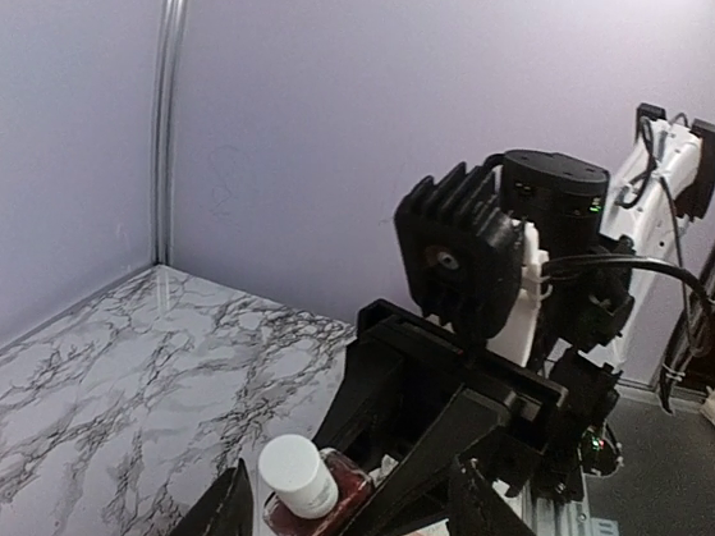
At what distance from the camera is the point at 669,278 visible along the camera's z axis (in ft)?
1.91

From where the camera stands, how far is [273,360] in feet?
1.95

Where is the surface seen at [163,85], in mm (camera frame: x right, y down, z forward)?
(-361, -341, 701)

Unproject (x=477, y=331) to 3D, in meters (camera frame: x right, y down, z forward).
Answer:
(0.041, 0.022, 0.142)

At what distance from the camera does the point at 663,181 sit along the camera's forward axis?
300 mm

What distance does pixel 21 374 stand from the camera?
17.46 inches

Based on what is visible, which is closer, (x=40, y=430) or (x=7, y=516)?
(x=7, y=516)

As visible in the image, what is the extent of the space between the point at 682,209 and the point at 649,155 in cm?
8.3

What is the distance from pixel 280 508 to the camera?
0.392ft

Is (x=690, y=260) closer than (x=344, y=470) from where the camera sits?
No

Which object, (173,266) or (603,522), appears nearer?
(603,522)

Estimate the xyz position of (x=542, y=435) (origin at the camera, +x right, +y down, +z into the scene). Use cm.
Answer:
(7.5, 6.8, 15.5)

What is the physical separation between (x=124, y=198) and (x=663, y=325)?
0.99 metres

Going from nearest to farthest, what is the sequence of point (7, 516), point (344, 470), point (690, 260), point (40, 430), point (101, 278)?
point (344, 470)
point (7, 516)
point (40, 430)
point (690, 260)
point (101, 278)

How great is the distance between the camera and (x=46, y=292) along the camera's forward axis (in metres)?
0.57

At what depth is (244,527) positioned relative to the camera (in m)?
0.09

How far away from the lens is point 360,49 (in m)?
0.61

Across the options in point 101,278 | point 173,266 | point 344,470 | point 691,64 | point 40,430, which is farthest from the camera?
point 173,266

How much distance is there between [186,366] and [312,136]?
1.337 ft

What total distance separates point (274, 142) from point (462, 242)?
0.65 meters

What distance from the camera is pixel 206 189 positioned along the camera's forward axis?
2.546 feet

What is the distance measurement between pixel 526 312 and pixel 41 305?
0.71 metres

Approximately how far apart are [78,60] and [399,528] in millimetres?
712
